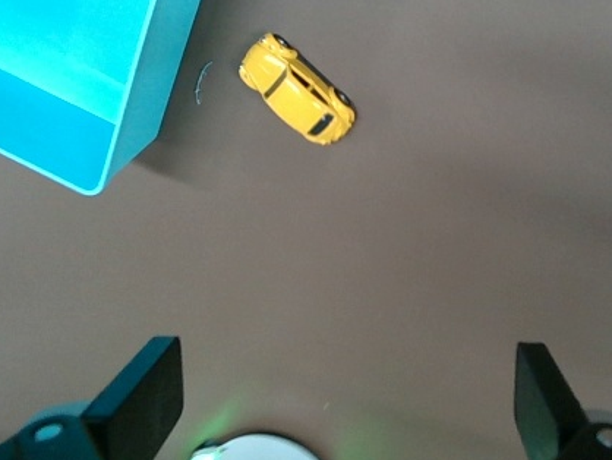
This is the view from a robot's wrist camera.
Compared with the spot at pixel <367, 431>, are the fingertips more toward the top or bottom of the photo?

Top.

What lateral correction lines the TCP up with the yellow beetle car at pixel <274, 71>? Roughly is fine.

Left: 8 cm.

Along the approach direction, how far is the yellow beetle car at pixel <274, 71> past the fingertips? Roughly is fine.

31 cm.

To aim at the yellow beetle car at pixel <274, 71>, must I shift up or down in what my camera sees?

Up.

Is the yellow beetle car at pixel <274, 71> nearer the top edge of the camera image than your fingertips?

Yes.

